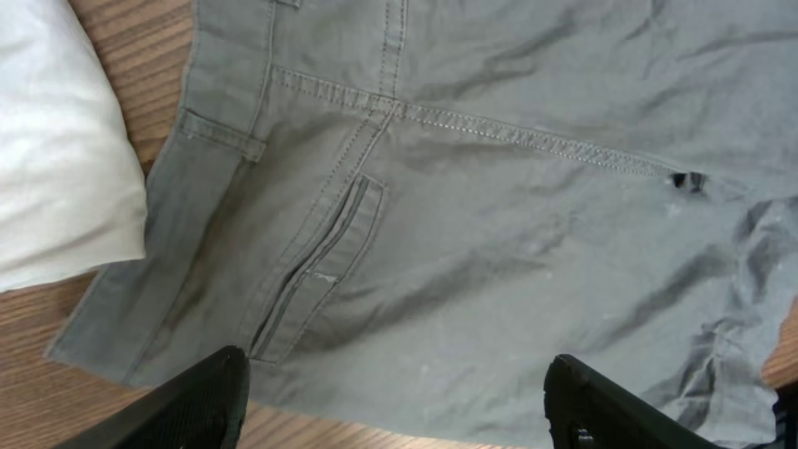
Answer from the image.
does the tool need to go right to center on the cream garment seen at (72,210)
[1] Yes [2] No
2
